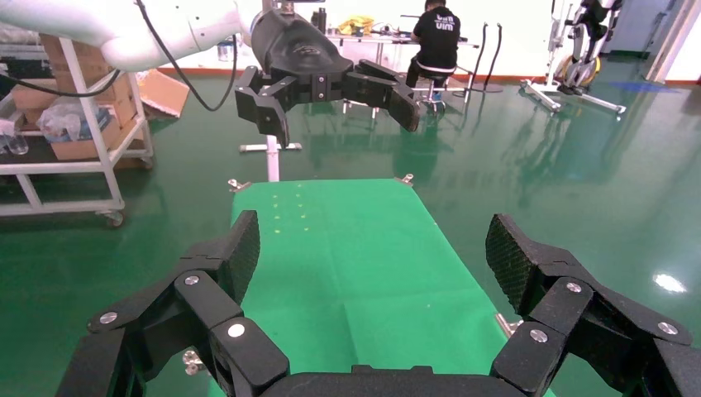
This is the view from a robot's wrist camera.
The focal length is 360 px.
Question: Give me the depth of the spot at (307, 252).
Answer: 0.90m.

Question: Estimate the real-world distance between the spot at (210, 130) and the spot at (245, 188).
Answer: 2.01m.

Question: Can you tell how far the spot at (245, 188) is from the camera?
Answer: 1.15m.

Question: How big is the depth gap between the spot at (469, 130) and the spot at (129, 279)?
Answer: 1.82m.

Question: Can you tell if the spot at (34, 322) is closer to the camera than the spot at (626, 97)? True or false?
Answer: True.

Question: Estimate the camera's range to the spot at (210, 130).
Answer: 2.91m.

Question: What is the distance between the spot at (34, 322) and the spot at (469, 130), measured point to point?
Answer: 3.28m.

